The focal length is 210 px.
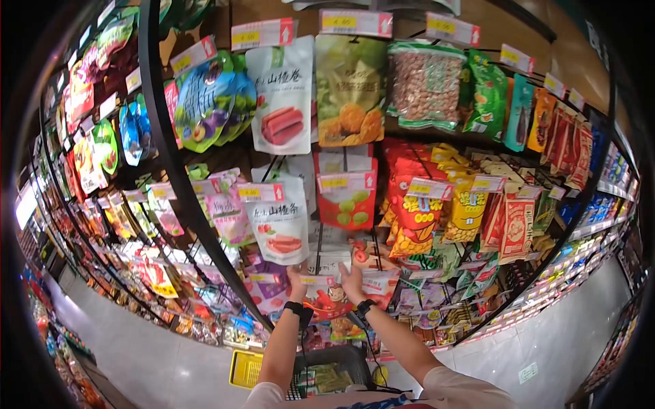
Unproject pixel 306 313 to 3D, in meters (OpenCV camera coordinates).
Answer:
(-0.086, 0.288, 0.555)

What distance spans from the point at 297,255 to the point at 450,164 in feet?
1.50

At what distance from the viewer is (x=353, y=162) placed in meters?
0.51

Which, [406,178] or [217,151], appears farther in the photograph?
[217,151]

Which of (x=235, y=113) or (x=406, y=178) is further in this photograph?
(x=406, y=178)

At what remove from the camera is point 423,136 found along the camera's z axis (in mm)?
596

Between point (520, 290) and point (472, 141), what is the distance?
81.4cm

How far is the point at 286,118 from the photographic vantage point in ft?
1.08

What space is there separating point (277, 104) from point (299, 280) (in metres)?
0.47

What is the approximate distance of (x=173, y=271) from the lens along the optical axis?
2.525 ft

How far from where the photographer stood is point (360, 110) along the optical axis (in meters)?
0.37

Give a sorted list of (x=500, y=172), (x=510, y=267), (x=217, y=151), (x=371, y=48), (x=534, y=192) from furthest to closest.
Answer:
(x=510, y=267)
(x=217, y=151)
(x=500, y=172)
(x=534, y=192)
(x=371, y=48)

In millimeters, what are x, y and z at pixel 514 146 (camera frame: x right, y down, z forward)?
(460, -176, 376)

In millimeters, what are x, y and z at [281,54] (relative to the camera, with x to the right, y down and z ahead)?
(-99, -287, 287)

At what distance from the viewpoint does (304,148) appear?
359 mm

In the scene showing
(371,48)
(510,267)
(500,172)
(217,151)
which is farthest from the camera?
(510,267)

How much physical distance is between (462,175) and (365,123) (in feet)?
0.84

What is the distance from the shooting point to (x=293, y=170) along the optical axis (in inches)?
21.84

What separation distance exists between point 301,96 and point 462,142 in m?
0.56

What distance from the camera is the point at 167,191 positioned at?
0.37 m

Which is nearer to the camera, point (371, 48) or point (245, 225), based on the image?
point (371, 48)

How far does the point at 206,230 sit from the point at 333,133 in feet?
1.16

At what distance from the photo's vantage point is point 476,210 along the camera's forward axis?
435mm
